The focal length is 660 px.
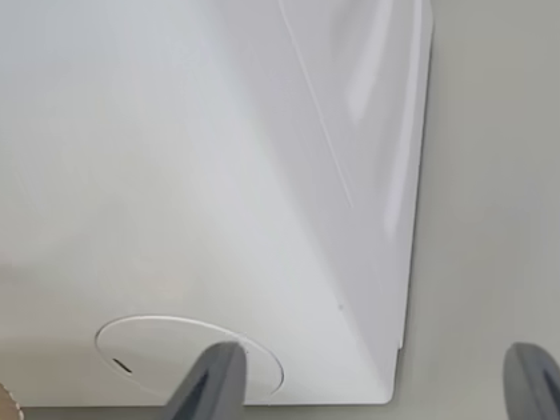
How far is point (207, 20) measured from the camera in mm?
204

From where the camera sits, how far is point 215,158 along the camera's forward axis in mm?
246

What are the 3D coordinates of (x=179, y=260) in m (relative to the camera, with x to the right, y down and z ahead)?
(-0.045, 0.023, 0.301)

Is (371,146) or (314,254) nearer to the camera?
(314,254)

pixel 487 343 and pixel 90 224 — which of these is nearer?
pixel 90 224

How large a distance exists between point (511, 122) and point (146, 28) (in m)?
0.39

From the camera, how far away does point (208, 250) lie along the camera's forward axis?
291 millimetres

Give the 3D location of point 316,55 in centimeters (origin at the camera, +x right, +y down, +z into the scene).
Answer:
(1.6, -6.7, 28.8)

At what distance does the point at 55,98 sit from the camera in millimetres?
235

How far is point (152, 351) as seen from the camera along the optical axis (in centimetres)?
37.9

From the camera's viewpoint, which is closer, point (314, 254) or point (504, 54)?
point (314, 254)

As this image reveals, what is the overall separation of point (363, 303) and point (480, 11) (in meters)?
0.41

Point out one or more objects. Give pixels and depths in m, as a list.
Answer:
- round white cap (167,344): 0.368 m
- white washing machine (100,46): 0.216 m

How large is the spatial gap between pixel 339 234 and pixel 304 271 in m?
0.03

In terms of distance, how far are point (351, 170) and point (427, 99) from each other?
279mm

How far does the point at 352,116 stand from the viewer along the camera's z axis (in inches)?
13.24

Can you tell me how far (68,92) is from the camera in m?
0.23

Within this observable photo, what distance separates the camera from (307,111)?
27.2 centimetres
